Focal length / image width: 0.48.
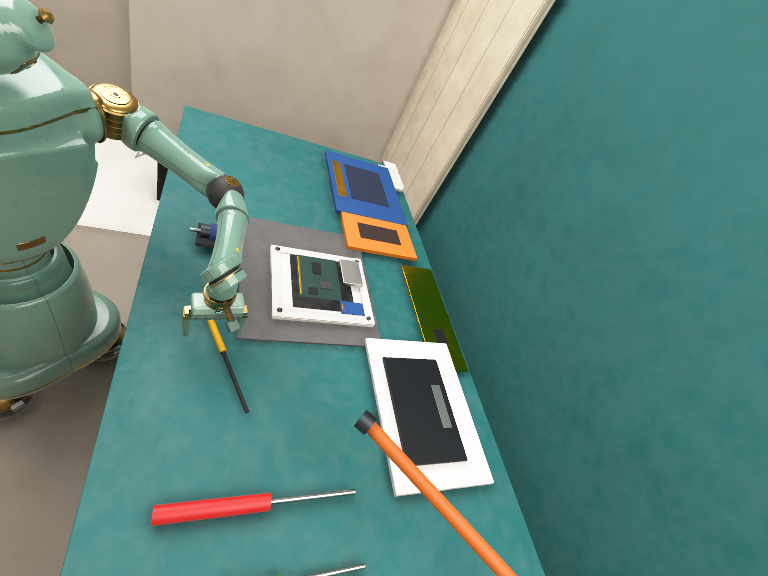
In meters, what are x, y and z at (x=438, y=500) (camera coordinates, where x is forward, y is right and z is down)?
(0.745, 0.106, 0.413)

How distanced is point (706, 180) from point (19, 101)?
63.30 inches

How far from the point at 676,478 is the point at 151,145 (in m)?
1.61

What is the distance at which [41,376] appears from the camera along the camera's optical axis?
1222 mm

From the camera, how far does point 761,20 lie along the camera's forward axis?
3.249 feet

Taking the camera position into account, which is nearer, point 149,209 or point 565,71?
point 565,71

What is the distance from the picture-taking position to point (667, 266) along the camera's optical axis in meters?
1.12

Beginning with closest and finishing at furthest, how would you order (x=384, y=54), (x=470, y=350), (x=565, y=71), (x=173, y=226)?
1. (x=173, y=226)
2. (x=565, y=71)
3. (x=470, y=350)
4. (x=384, y=54)

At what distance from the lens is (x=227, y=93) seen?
2379 mm

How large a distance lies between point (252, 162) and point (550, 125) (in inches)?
48.43

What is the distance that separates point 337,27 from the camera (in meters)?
2.22

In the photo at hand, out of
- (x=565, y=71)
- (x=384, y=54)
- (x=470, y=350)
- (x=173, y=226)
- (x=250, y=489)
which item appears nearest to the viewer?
(x=250, y=489)

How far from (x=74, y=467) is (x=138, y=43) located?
2125mm

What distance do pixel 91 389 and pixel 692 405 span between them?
2.00 meters

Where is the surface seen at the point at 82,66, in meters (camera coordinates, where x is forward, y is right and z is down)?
(2.353, -1.851, -1.360)

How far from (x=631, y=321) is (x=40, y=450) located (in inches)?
77.95

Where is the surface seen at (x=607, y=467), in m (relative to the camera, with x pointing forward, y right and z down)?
(1.204, 0.702, 0.564)

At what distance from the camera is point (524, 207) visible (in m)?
1.66

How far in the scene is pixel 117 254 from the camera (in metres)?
1.88

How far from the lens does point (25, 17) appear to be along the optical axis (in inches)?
24.33

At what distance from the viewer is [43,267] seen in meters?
1.11

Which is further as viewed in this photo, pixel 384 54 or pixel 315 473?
pixel 384 54

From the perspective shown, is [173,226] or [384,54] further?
[384,54]
